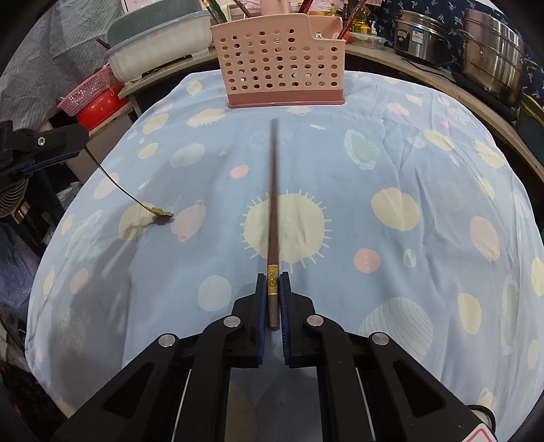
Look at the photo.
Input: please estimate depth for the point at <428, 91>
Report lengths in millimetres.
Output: 290
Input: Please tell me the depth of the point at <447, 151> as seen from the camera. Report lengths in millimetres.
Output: 187
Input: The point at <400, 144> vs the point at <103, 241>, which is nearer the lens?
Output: point at <103, 241>
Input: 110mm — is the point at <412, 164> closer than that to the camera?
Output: no
